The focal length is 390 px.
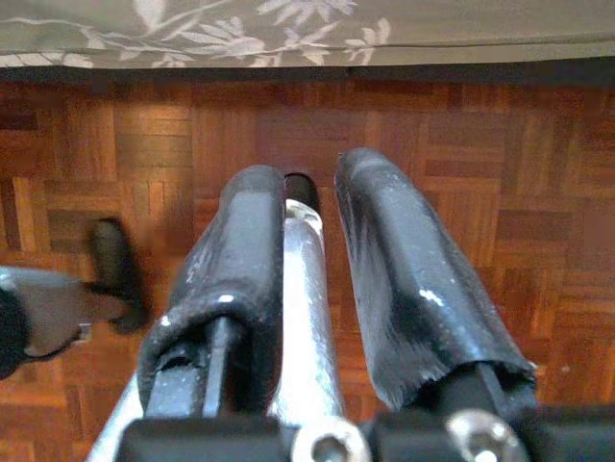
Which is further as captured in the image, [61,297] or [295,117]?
[295,117]

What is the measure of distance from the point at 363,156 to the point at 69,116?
739mm

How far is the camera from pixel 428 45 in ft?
1.254

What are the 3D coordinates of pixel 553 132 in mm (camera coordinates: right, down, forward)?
(428, -163, 645)

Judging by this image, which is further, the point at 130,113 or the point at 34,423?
the point at 34,423

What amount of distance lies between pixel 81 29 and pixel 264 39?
0.173 metres

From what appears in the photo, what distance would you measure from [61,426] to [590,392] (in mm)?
1071

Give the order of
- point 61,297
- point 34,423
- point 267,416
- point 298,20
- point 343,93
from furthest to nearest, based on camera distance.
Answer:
point 34,423 > point 343,93 > point 61,297 > point 298,20 > point 267,416

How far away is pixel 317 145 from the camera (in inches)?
25.96

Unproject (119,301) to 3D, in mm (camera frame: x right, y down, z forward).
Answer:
(-314, 127, 654)

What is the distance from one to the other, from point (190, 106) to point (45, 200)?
0.325 metres

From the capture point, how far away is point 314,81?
2.079 feet

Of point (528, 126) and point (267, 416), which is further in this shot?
point (528, 126)

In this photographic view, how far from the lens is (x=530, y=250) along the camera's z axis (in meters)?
0.688

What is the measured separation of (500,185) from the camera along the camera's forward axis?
66.7 centimetres

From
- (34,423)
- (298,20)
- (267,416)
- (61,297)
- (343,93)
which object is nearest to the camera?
(267,416)

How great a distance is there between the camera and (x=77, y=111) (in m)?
0.661

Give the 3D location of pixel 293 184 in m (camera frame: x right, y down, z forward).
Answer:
(-0.017, -0.072, 0.641)

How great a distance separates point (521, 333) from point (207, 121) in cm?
70.0

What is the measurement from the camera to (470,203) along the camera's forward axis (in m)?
0.675

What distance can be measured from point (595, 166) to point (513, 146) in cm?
14.8

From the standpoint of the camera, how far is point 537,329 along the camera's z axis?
0.719 m

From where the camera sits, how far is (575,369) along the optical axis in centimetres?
73.2
